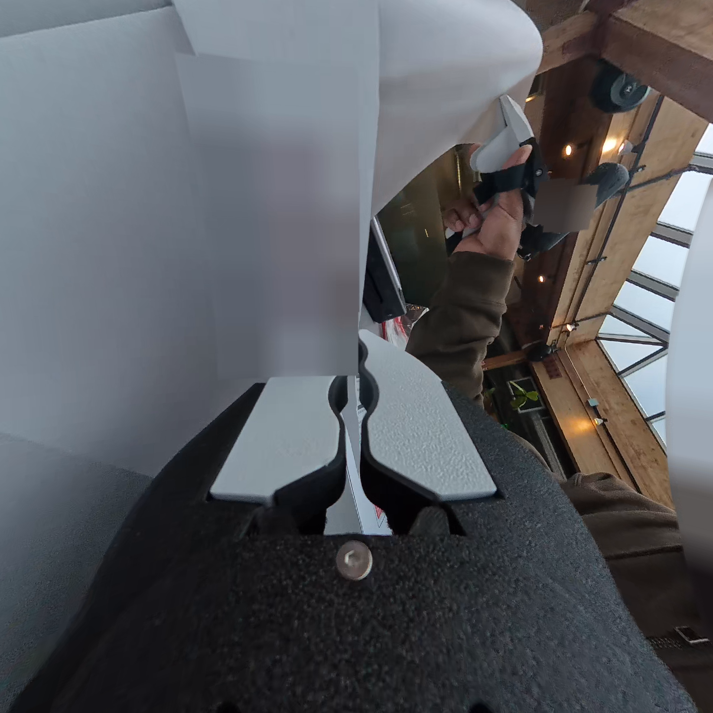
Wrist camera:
The distance from the camera to point 413,308 is sixty-six centimetres.
Depth-wise, the brown sleeve located at 463,308 exceeds point 300,519 by thirty centimetres.
The z-distance from the camera to point 328,397 is nine centimetres.
The camera's distance to point 613,438 comes out to four hundred eighty-four centimetres.
The distance of the brown sleeve located at 463,308 from point 249,476 is about thirty-six centimetres.
Point 476,45 sits twenty-five centimetres from the camera.
The nearer to the camera, of point 249,476 and point 488,96, is point 249,476.
Taking depth into account, point 613,438 and point 328,397 are six hundred forty-five centimetres apart.
